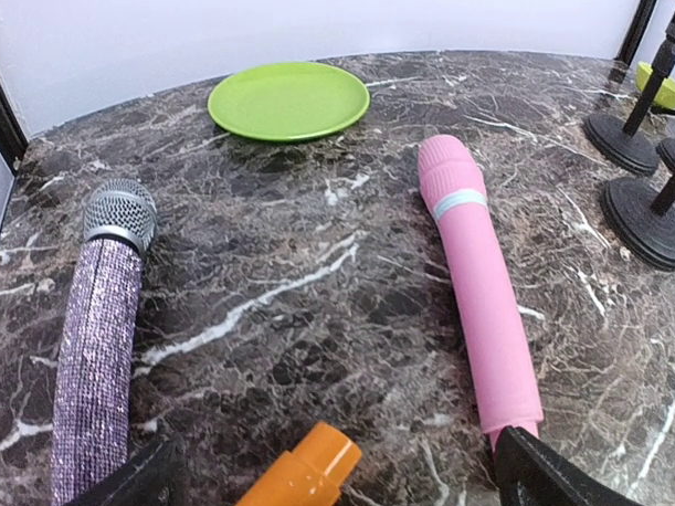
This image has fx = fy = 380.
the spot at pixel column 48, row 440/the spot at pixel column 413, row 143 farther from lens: the spot at pixel column 413, row 143
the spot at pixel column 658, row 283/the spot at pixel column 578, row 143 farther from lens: the spot at pixel column 578, row 143
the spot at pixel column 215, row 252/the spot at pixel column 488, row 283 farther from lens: the spot at pixel column 215, row 252
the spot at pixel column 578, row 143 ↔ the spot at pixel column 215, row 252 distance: 388 millimeters
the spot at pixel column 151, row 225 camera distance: 221 millimeters
